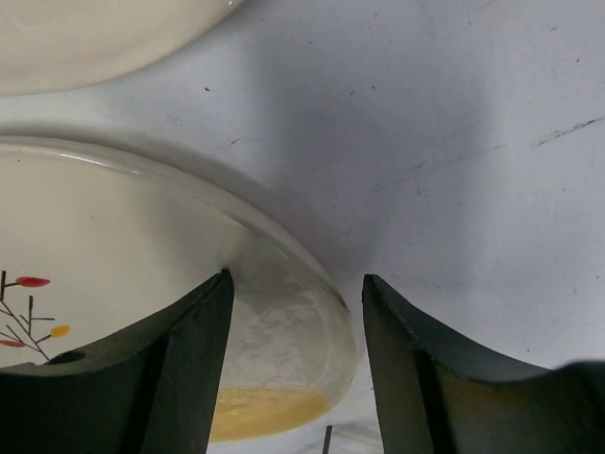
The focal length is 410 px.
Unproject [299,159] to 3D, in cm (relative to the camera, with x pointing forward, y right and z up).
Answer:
(12.4, -0.1, 2.0)

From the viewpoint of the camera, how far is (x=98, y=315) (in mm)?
179

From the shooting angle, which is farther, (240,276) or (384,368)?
(240,276)

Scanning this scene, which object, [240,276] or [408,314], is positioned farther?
[240,276]

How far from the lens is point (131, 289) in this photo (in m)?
0.166

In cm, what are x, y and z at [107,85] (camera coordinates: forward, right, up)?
(11.2, -5.3, 3.9)

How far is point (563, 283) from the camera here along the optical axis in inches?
6.01

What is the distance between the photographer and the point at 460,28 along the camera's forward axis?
0.096 m

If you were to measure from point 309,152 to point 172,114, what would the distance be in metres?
0.040

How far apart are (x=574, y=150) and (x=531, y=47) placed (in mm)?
36

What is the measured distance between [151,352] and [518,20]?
10.9 centimetres

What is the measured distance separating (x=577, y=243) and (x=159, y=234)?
146 mm

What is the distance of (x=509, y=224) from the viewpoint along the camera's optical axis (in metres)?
0.135

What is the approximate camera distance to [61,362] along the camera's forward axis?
0.235ft

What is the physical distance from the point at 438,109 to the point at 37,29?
4.08 inches

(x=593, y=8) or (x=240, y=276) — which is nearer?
(x=593, y=8)

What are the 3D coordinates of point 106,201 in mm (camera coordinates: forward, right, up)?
(135, -64, 8)

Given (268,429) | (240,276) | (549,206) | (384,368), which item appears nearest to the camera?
(384,368)

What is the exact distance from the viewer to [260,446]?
0.286 m

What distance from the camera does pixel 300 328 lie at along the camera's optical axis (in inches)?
6.95

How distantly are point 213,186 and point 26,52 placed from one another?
5.9 cm

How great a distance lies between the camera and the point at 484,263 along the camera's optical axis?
0.148 metres

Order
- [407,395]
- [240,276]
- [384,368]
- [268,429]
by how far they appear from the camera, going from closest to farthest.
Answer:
[407,395] < [384,368] < [240,276] < [268,429]
